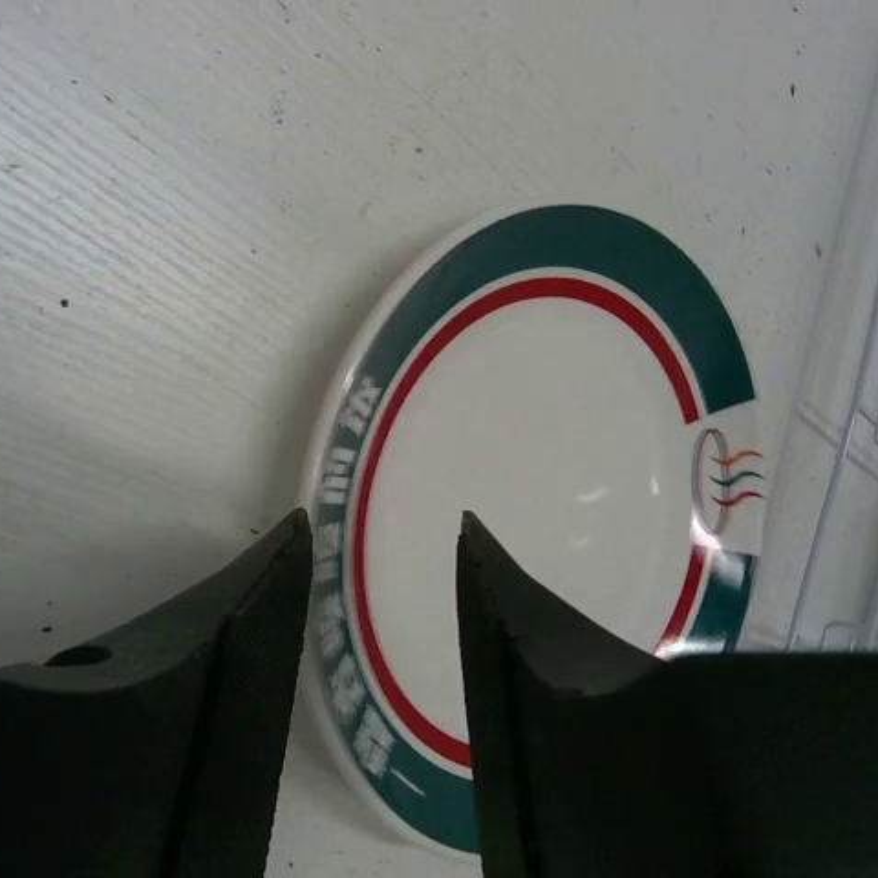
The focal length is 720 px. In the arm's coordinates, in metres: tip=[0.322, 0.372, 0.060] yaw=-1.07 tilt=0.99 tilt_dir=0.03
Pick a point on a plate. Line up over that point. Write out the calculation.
Plate: at (547, 379)
Spot straight below the gripper: (322, 514)
Gap right in the image: about 0.082 m
Gap up in the image: about 0.035 m
Image right, in the arm's axes = (cos(yaw), sin(yaw)) = (cos(-1.07), sin(-1.07)) = (0.480, -0.877)
Image up, in the arm's axes = (-sin(yaw), cos(yaw)) = (0.877, 0.480)
Move = gap right * image right + gap up * image up = 0.082 * (0.480, -0.877) + 0.035 * (0.877, 0.480) = (0.070, -0.055) m
Goal = tip + move = (0.322, 0.372) + (0.070, -0.055) = (0.392, 0.317) m
Length of the move = sqrt(0.070^2 + (-0.055)^2) = 0.089 m
Lined up before the move (within 0.02 m)? 0.089 >= 0.02, so no
